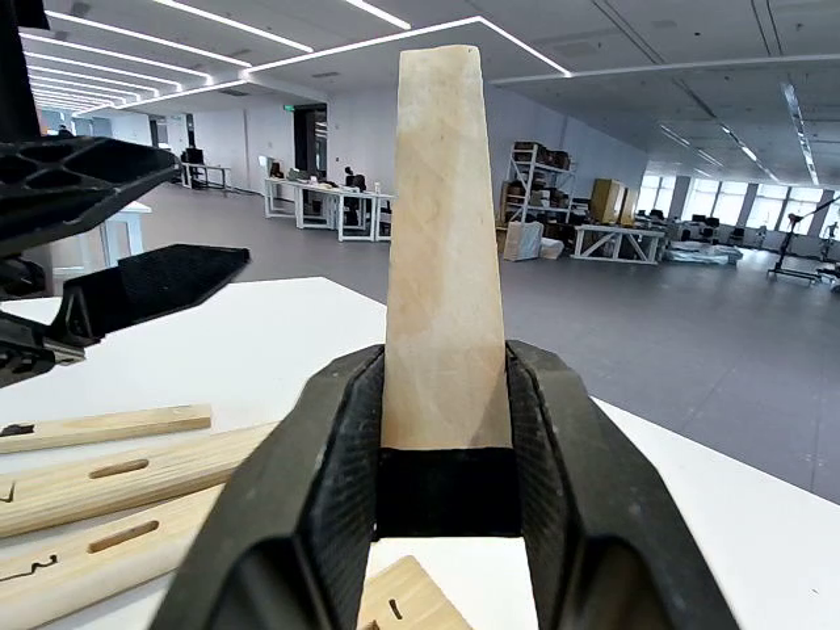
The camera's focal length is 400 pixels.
For a two-finger grasp, how wide is the board @ column 444, row 399? A rough figure will do.
About 27 mm

What's the distance from my viewpoint to the board @ column 444, row 399? A rough figure will do.
About 90 mm

